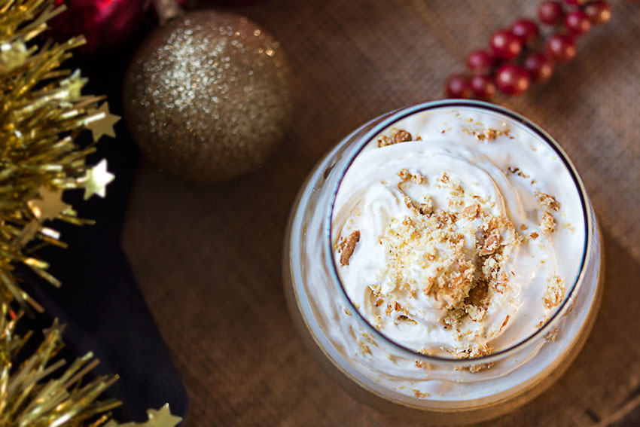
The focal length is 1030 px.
<question>Is the breadth of the gold glitter ornament at (208, 96) smaller than 4.5 inches? Answer yes or no.</question>
<answer>yes</answer>
<question>Tell me the width of the glass rim at (513, 117) in the real world.</question>
<answer>I'd estimate 3.0 inches.</answer>
<question>Please work out how wide the swirl of whipped cream at (456, 233) is.</question>
<answer>2.8 inches wide.</answer>
